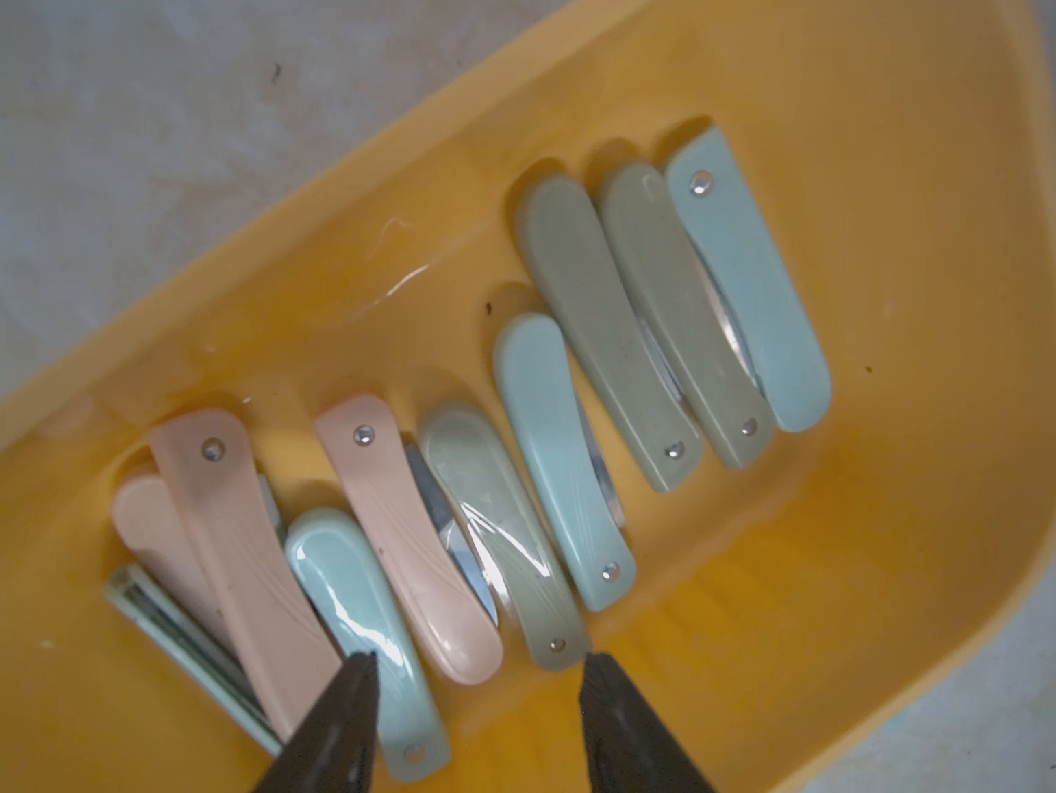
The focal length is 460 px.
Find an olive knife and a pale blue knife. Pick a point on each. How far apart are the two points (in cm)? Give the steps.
Olive knife: pixel (511, 539), depth ~ 14.0 cm
Pale blue knife: pixel (363, 626), depth ~ 13.5 cm
Offset in the image plane ~ 5.0 cm
Depth offset = 14.0 - 13.5 = 0.5 cm
Straight-line distance = sqrt(offset in the image plane**2 + depth offset**2) = sqrt(5.0**2 + 0.5**2) = 5.0 cm
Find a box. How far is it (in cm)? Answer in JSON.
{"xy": [861, 112], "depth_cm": 10.3}
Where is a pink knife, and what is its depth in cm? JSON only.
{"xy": [420, 561], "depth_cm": 13.7}
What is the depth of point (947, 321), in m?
0.11
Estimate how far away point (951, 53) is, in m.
0.09
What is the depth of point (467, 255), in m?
0.13
